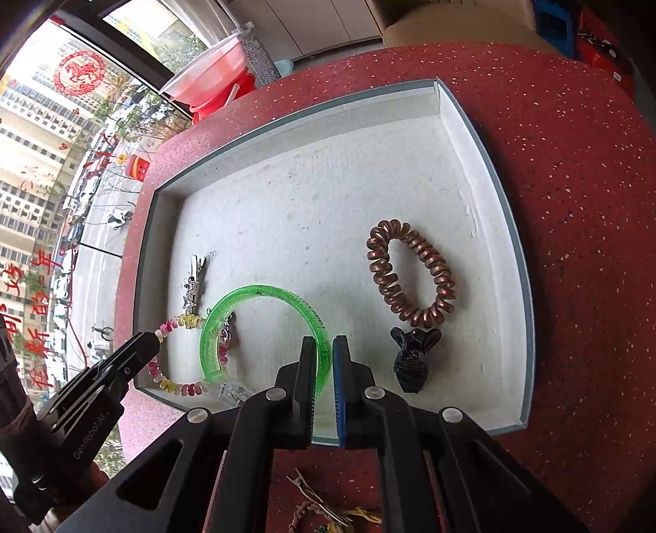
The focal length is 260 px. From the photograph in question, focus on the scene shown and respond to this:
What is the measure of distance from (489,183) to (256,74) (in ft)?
4.687

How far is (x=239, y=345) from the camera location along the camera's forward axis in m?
0.171

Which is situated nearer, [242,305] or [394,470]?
[394,470]

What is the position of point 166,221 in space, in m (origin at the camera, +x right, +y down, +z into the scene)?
(-0.179, -0.052, 0.240)

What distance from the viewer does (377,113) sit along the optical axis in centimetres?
16.6

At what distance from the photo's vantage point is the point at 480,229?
132 mm

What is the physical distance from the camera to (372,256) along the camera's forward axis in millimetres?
131

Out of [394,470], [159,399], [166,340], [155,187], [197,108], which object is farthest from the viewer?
[197,108]

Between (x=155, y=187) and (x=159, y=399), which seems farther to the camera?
(x=155, y=187)

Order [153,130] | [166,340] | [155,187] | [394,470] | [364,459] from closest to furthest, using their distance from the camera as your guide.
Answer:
[394,470], [364,459], [166,340], [155,187], [153,130]

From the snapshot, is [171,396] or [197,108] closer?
[171,396]

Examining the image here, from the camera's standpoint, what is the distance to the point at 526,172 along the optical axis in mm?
128

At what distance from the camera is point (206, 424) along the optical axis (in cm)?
5.8

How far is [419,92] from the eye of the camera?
143mm

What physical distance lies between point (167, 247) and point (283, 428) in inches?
9.71

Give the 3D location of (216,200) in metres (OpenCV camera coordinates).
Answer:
(-0.107, -0.065, 0.223)

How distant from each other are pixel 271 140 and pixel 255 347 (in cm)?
16.4

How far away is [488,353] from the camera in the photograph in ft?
0.372

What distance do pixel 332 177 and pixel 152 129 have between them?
3413 millimetres

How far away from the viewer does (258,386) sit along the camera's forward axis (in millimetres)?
158

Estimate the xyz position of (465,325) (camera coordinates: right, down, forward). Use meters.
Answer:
(0.076, 0.031, 0.122)

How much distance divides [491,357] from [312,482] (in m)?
0.142

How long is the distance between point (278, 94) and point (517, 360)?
0.332m
